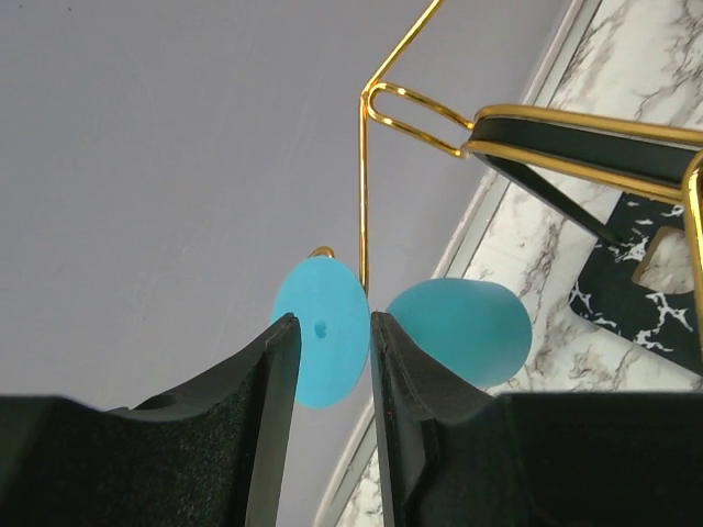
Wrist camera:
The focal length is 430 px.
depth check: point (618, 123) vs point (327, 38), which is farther point (327, 38)
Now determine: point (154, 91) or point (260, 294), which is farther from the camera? point (260, 294)
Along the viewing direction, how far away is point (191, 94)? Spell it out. twelve inches
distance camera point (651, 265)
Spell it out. fourteen inches
